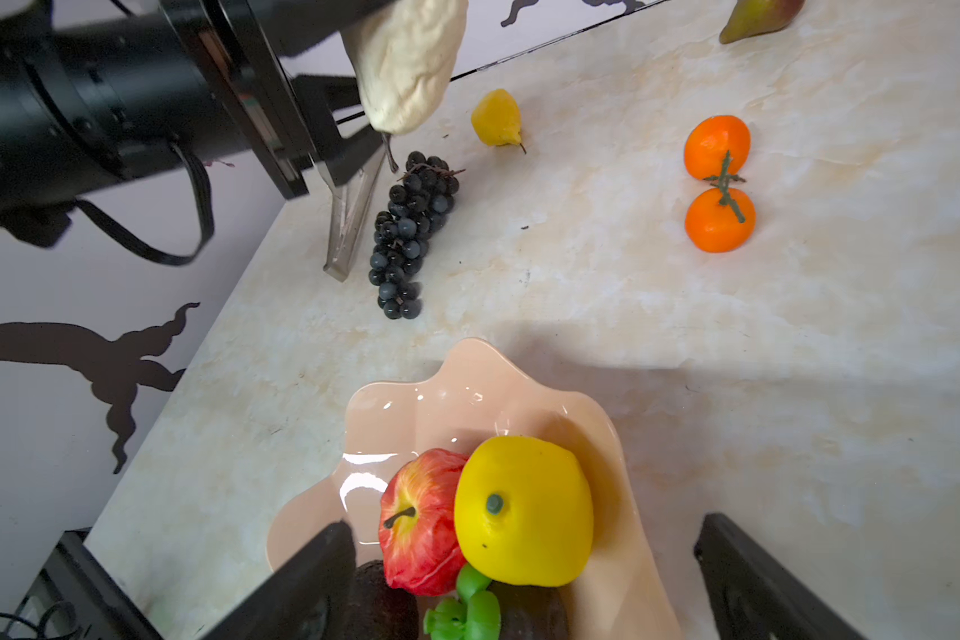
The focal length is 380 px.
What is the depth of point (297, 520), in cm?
25.5
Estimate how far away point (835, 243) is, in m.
0.237
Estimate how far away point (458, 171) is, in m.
0.471
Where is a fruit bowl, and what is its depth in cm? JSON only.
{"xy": [479, 400], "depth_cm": 25.7}
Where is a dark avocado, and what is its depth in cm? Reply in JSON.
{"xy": [381, 632], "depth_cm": 18.3}
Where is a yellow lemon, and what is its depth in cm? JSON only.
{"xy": [524, 505], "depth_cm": 15.2}
